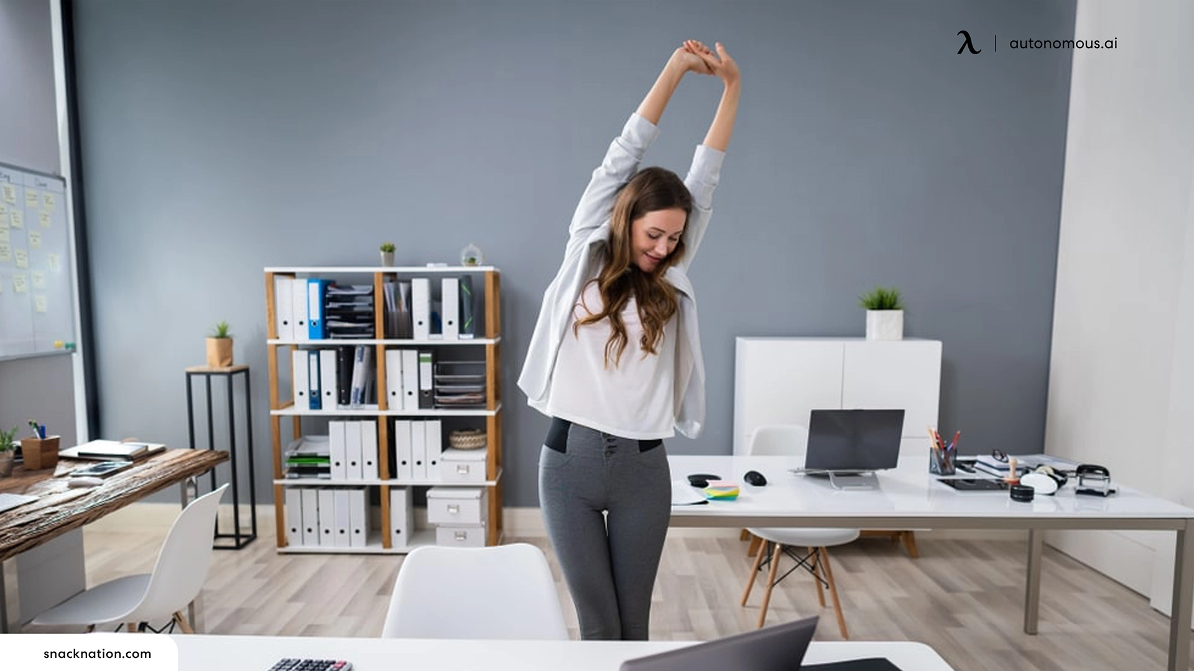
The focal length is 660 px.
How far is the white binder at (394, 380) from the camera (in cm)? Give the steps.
Opposite edges: (393, 349), (395, 410)
Physical size ≈ 35.0 cm
Size in pixels = √((395 - 393)² + (410 - 349)²) = 61 px
Distance = focal length × physical size / size in pixels = 660 × 35.0 / 61 = 378.7 cm
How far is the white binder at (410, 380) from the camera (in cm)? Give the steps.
Opposite edges: (410, 350), (410, 410)
Physical size ≈ 34.9 cm
Size in pixels = 410 - 350 = 60 px
Distance = focal length × physical size / size in pixels = 660 × 34.9 / 60 = 383.9 cm
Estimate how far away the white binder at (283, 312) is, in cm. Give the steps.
Opposite edges: (284, 275), (283, 341)
Physical size ≈ 37.4 cm
Size in pixels = √((284 - 283)² + (341 - 275)²) = 66 px
Distance = focal length × physical size / size in pixels = 660 × 37.4 / 66 = 374.0 cm
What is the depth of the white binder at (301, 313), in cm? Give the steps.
Opposite edges: (299, 277), (300, 342)
Physical size ≈ 36.9 cm
Size in pixels = √((300 - 299)² + (342 - 277)²) = 65 px
Distance = focal length × physical size / size in pixels = 660 × 36.9 / 65 = 374.7 cm
